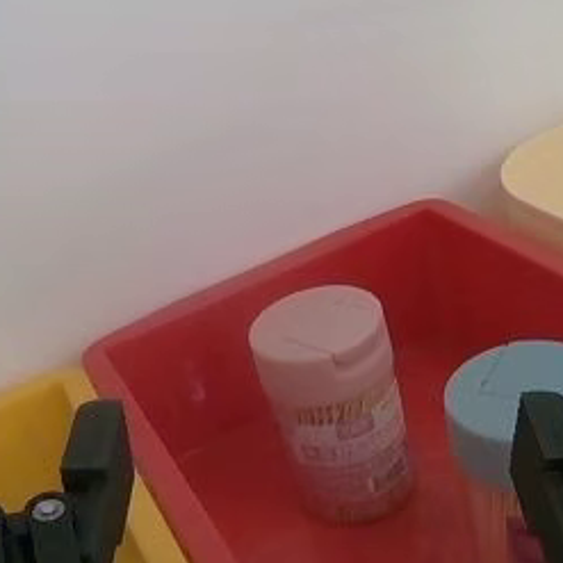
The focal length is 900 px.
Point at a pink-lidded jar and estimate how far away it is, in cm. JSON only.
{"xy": [322, 340], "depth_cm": 33.6}
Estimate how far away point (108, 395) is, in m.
0.369
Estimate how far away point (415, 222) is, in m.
0.442
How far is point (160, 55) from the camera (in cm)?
36.5
